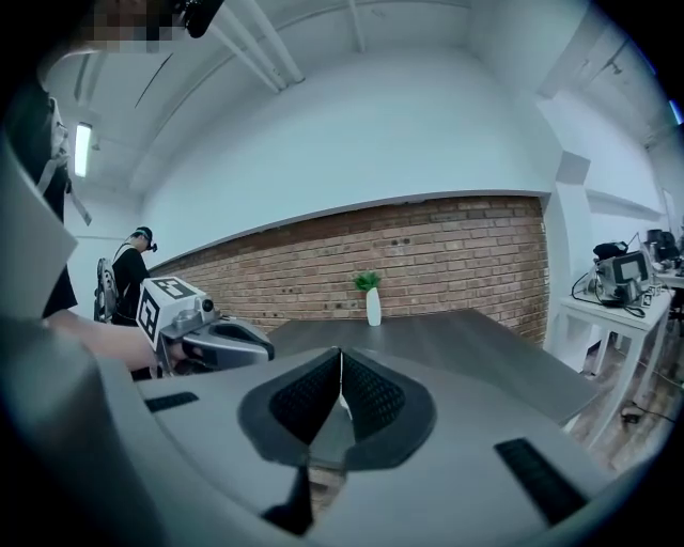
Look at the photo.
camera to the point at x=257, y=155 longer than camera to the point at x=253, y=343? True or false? True.
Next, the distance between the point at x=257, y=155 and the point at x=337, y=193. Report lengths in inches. The distance is about 31.0 inches.
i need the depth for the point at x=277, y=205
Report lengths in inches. Roughly 37.8 inches.
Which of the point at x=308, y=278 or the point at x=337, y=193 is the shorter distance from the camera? I'd say the point at x=337, y=193.
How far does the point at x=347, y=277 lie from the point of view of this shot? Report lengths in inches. Approximately 39.4 inches.
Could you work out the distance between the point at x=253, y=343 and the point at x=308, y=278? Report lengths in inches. Around 35.7 inches, point to point.
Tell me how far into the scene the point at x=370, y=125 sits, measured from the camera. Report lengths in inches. I'd say 31.1 inches.
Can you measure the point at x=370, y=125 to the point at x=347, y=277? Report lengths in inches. They're about 38.3 inches apart.
